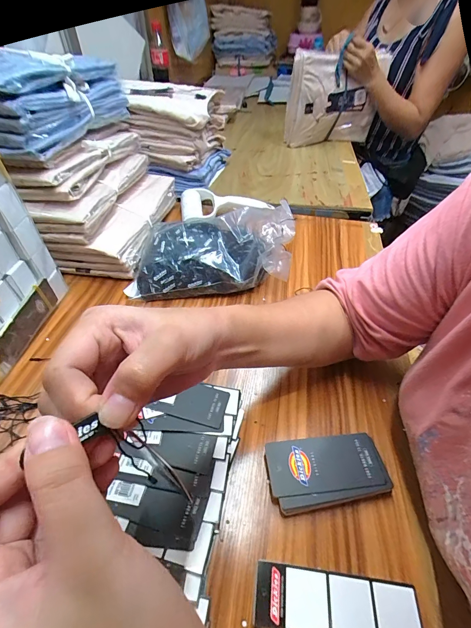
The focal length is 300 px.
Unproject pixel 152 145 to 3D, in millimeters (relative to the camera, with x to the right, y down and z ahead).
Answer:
(-170, -346, 619)

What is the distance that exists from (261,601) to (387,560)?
0.374 feet

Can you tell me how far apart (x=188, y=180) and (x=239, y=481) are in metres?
0.586

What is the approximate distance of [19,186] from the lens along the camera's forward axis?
16.39 inches

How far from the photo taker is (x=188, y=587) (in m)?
0.233

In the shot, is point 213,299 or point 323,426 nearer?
point 323,426

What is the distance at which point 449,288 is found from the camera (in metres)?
0.237

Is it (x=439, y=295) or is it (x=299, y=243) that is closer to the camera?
(x=439, y=295)

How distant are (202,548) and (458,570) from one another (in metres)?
0.185

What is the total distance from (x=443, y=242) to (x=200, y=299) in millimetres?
326

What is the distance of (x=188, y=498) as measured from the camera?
274 mm

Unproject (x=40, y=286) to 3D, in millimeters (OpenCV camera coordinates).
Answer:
(-264, -37, 408)

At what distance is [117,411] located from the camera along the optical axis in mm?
131

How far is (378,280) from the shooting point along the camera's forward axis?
11.30 inches

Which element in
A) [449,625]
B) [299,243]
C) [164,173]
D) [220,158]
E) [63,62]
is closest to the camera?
[449,625]

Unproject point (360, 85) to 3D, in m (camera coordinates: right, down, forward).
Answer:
(0.346, -0.634, 0.837)

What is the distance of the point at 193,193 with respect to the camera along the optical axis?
25.49 inches

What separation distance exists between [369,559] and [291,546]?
0.066 m

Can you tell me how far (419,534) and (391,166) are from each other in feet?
3.549

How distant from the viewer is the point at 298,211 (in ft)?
2.131

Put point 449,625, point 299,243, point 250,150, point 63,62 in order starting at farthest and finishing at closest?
point 250,150 > point 299,243 > point 63,62 > point 449,625

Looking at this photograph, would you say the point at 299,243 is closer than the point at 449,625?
No

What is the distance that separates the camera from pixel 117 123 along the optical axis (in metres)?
0.558
